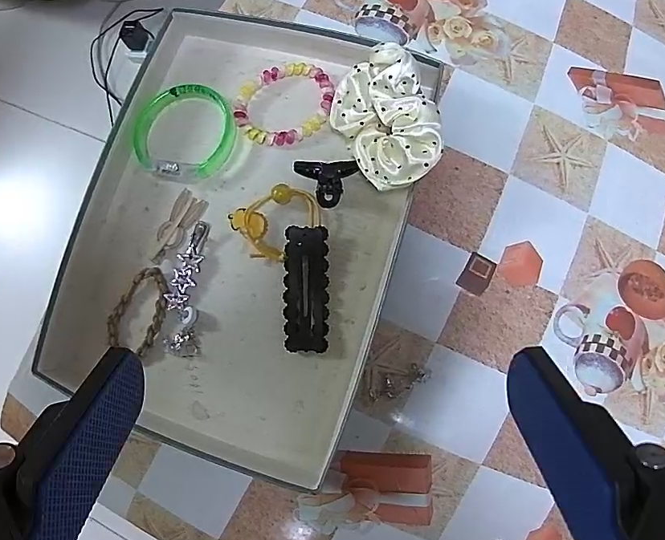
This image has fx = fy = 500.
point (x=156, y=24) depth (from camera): 38.7 inches
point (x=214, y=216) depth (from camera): 13.1 inches
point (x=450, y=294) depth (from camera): 12.7 inches
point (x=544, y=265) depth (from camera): 12.6 inches
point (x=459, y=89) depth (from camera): 13.4 inches
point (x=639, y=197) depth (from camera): 12.6 inches
